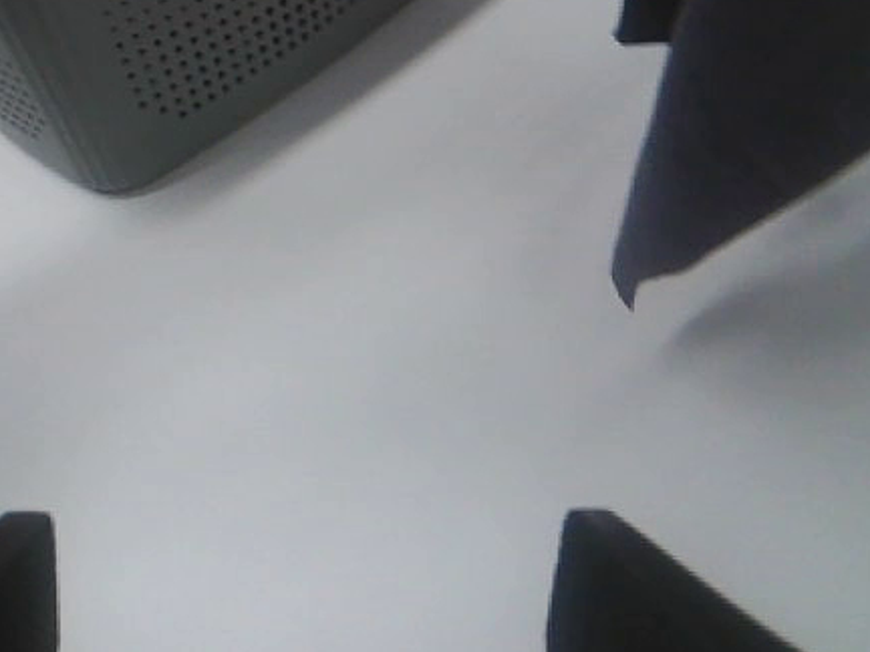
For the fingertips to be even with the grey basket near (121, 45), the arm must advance three hundred seventy-seven millimetres.
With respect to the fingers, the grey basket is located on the left.
